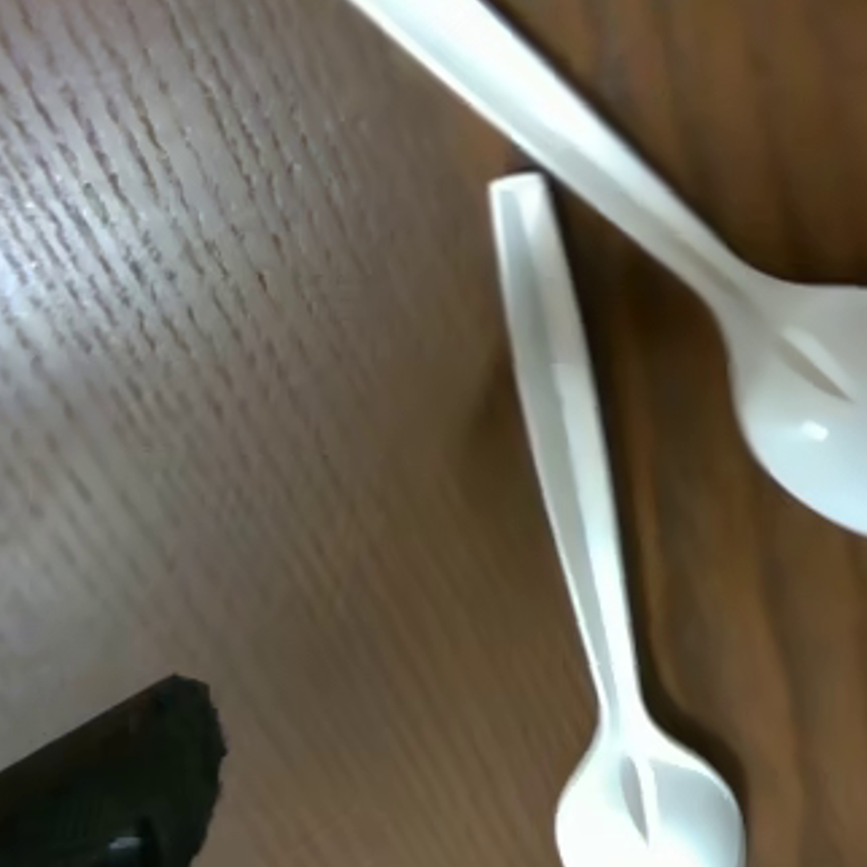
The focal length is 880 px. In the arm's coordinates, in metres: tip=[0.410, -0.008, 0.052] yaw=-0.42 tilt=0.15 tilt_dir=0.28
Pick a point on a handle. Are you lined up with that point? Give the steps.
Handle: pixel (550, 362)
Where the gripper would land: (514, 490)
Offset right in the image ≈ 0.006 m
Offset up in the image ≈ 0.023 m
Image right, in the arm's axes = (cos(yaw), sin(yaw)) = (cos(-0.42), sin(-0.42)) = (0.913, -0.408)
Image up, in the arm's axes = (-sin(yaw), cos(yaw)) = (0.408, 0.913)
Move = offset right × image right + offset up × image up = 0.006 × (0.913, -0.408) + 0.023 × (0.408, 0.913) = (0.015, 0.019) m
Goal = tip + move = (0.410, -0.008) + (0.015, 0.019) = (0.425, 0.011) m
Length of the move = √(0.015² + 0.019²) = 0.024 m
Lined up (within 0.02 m)? 0.024 ≥ 0.02, so no
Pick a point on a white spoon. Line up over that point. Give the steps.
White spoon: pixel (647, 817)
Where the gripper would land: (514, 490)
Offset right in the image ≈ 0.026 m
Offset up in the image ≈ -0.074 m
Image right, in the arm's axes = (cos(yaw), sin(yaw)) = (cos(-0.42), sin(-0.42)) = (0.913, -0.408)
Image up, in the arm's axes = (-sin(yaw), cos(yaw)) = (0.408, 0.913)
Move = offset right × image right + offset up × image up = 0.026 × (0.913, -0.408) + (-0.074) × (0.408, 0.913) = (-0.006, -0.078) m
Goal = tip + move = (0.410, -0.008) + (-0.006, -0.078) = (0.404, -0.086) m
Length of the move = √((-0.006)² + (-0.078)²) = 0.078 m
Lined up to begin with (within 0.02 m)? 0.078 ≥ 0.02, so no
